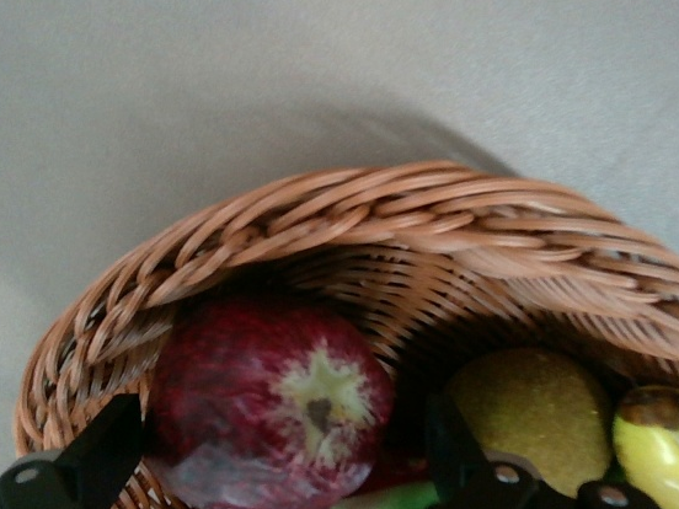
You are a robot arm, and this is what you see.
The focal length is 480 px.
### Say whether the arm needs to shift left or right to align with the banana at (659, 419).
right

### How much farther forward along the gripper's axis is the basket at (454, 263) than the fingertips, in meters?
0.010

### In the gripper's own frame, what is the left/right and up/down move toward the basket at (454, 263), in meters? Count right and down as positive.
0.060, -0.054

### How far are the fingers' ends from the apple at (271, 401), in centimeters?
4.0

